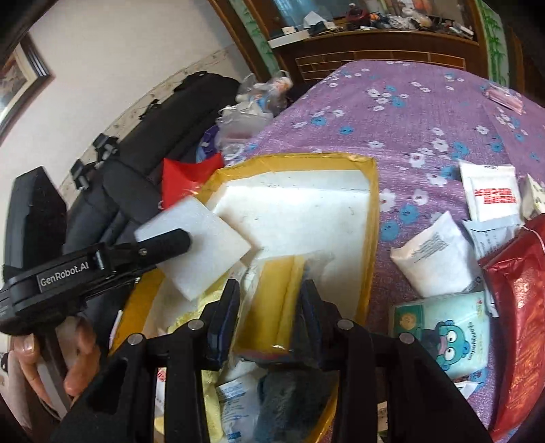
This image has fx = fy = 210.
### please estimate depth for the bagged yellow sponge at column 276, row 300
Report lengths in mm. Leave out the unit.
115

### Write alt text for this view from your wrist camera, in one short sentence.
A robot gripper reaches into a yellow-rimmed white bin of packaged items, beside a flowery tablecloth with more packets on it.

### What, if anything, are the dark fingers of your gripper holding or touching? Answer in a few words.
A yellow item in clear plastic

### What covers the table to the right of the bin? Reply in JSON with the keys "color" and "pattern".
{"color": "purple", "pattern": "floral"}

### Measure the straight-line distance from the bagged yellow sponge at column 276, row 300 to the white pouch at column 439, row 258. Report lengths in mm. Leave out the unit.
124

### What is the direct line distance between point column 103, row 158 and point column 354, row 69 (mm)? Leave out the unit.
1141

